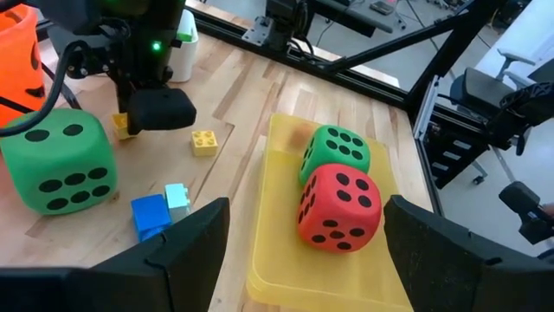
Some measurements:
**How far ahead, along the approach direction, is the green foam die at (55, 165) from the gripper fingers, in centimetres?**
13.3 cm

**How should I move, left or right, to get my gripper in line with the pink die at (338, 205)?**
right

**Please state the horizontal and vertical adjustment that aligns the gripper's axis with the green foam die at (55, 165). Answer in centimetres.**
20.9 cm to the left / 3.4 cm down

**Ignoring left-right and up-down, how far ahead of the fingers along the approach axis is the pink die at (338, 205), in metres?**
0.171 m

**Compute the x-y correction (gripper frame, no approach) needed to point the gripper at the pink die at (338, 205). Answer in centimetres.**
5.3 cm to the right / 9.6 cm down

